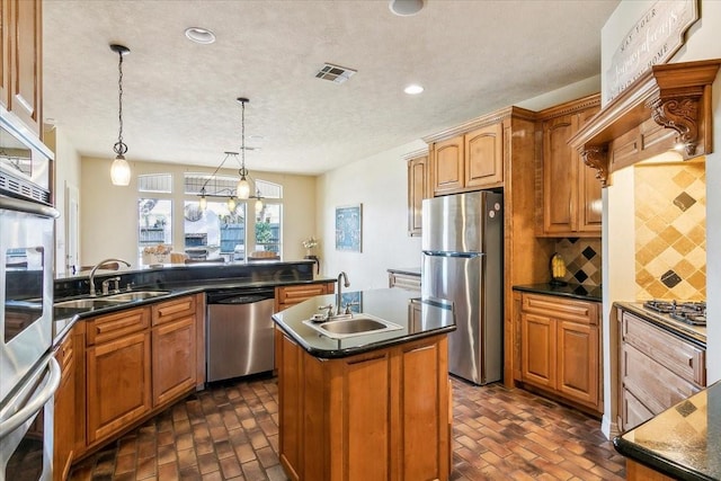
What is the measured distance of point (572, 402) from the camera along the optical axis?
294cm

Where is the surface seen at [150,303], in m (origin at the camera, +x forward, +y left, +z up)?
(2.71, 1.52, -0.46)

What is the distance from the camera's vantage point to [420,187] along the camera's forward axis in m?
4.92

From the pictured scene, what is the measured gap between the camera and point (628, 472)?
764 millimetres

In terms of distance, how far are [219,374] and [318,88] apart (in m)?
2.80

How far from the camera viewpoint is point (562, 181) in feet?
10.5

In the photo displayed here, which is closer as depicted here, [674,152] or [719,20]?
[719,20]

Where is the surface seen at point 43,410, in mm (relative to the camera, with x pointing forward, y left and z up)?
(1283, 1086, -582)

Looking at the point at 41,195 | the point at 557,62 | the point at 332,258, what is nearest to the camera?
the point at 41,195

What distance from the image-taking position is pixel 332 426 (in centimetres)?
159

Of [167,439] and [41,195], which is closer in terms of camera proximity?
[41,195]

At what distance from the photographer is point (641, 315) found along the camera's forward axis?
2.12m

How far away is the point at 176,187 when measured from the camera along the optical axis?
291 inches

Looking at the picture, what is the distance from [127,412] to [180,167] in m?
5.92

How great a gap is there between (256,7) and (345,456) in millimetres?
2496

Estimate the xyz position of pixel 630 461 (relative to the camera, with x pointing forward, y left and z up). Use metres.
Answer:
(0.76, -0.54, -0.45)

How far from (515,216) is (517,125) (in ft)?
2.63

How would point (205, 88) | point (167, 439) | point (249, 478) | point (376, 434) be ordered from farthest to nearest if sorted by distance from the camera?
point (205, 88)
point (167, 439)
point (249, 478)
point (376, 434)

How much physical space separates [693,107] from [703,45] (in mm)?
263

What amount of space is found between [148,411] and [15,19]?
8.02 feet

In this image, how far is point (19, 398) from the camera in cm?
108

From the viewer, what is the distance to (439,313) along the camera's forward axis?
86.8 inches

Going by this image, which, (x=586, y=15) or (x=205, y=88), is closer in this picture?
(x=586, y=15)
